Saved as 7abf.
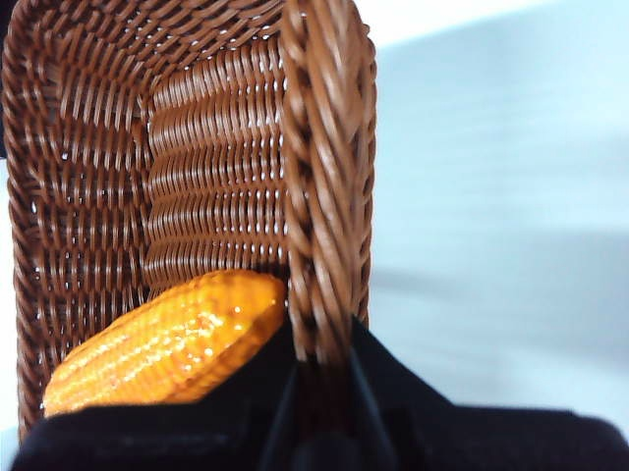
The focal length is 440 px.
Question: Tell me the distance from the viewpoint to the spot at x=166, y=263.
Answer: It's about 23.3 cm away.

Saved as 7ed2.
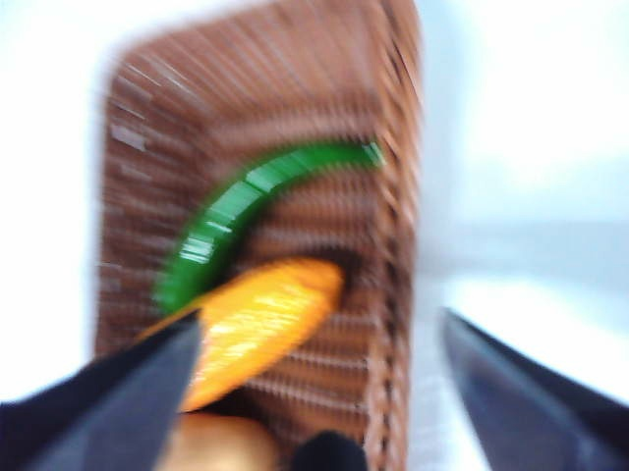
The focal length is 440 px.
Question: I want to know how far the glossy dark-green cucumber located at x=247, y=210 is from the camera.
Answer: Roughly 23.3 cm.

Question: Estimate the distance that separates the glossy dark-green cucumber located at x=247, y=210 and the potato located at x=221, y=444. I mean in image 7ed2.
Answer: My estimate is 18.6 cm.

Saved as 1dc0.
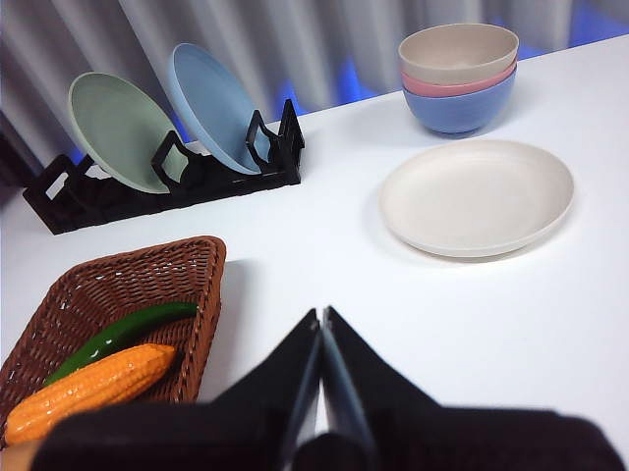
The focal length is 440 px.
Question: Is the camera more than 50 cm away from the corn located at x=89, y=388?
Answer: Nope

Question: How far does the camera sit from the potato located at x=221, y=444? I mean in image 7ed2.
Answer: Estimated at 5.3 cm.

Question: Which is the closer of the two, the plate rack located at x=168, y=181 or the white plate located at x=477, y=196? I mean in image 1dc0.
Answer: That would be the white plate.

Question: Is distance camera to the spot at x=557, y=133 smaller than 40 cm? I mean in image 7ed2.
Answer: Yep

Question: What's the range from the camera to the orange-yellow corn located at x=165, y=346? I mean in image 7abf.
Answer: It's 14.5 cm away.

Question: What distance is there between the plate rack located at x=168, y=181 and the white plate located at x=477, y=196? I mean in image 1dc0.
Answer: approx 41.1 cm

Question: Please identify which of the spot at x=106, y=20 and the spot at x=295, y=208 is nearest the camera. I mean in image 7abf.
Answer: The spot at x=295, y=208 is closer.

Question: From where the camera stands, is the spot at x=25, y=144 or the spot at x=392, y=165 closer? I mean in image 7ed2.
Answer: It looks like the spot at x=392, y=165 is nearer.

